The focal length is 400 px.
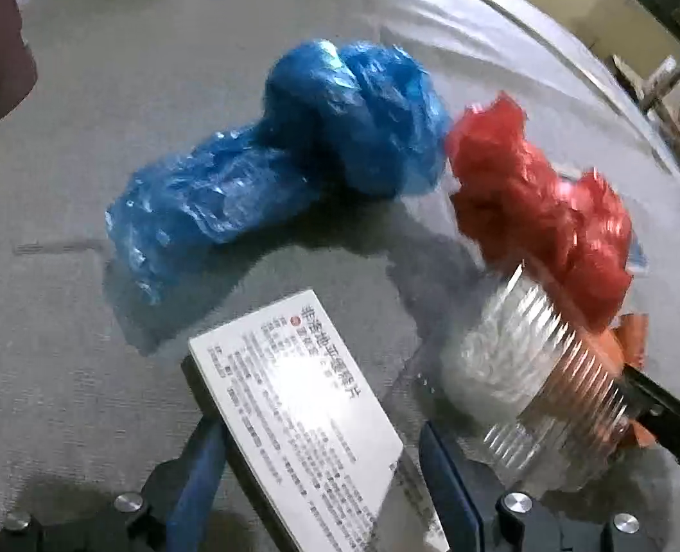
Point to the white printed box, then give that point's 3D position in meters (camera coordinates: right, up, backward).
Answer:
[314, 437], at (-0.007, -0.047, -0.109)

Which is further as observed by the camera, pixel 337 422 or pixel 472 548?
pixel 337 422

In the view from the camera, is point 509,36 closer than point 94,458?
No

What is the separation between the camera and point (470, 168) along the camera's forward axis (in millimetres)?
128

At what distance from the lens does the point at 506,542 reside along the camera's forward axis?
62mm

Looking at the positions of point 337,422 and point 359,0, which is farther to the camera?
point 359,0

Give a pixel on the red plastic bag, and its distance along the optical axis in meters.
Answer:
(533, 206), 0.114 meters

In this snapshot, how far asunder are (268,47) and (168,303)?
0.17 metres

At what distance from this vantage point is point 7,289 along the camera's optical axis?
115 mm

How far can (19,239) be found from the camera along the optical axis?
0.410 ft

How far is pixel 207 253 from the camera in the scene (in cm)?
14.5

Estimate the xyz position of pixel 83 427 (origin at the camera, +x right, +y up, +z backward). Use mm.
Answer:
(-87, -49, -105)

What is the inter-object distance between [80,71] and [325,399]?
0.23 m

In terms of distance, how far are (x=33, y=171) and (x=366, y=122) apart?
5.94 inches

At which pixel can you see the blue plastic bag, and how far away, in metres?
[295,167], 0.135 metres

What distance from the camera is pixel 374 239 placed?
168mm

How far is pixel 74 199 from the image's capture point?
0.14 meters

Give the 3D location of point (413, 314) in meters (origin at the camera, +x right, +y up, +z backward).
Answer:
(0.030, -0.015, -0.157)

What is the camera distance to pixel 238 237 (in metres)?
0.15

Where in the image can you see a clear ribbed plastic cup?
(533,392)

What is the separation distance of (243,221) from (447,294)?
9.3 cm
